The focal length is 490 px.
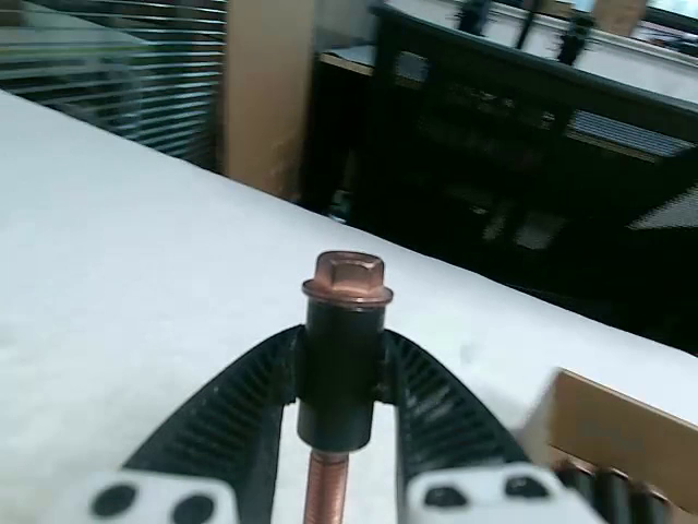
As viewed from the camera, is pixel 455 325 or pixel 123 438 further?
pixel 455 325

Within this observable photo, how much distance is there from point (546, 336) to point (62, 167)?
447 mm

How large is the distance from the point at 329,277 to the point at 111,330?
220 mm

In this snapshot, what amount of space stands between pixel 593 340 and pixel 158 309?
13.10 inches

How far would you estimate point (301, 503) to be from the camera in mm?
223

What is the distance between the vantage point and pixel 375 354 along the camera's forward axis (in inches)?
4.81

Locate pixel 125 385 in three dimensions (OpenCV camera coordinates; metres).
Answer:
(-0.120, 0.064, 0.255)

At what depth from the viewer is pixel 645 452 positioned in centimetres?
26.7

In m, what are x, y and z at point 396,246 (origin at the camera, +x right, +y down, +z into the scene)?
(0.036, -0.016, 0.467)

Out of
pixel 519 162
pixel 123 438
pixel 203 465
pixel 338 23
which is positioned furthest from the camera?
pixel 338 23

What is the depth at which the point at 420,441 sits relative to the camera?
90 mm

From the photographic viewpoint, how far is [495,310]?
40.6 cm

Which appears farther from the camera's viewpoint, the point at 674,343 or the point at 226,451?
the point at 674,343

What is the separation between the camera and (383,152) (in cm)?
57.8

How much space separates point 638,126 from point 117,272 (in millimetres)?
426

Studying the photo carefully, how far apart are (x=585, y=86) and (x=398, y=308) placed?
0.245 metres

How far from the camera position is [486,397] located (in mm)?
313

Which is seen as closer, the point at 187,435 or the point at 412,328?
the point at 187,435

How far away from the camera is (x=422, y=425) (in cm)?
9.4

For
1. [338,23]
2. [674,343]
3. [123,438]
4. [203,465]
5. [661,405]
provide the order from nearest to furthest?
[203,465] → [123,438] → [661,405] → [674,343] → [338,23]

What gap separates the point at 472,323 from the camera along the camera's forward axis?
0.382 m

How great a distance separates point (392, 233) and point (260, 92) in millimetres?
704

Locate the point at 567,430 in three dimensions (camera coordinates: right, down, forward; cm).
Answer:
(11.9, 9.5, 28.0)
